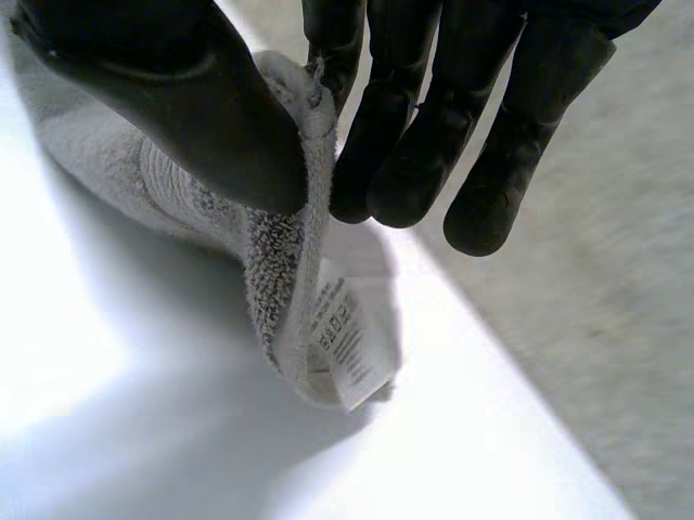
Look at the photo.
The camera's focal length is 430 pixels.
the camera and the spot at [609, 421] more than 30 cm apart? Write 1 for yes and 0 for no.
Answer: 1
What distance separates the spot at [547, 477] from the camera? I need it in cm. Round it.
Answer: Somewhere near 43 cm.
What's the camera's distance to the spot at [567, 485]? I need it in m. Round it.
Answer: Roughly 0.45 m.
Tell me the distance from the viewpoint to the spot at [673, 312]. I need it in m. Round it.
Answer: 0.48 m or so.
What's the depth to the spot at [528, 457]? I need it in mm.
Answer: 436 mm from the camera.
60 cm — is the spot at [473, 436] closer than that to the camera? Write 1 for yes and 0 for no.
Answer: 1
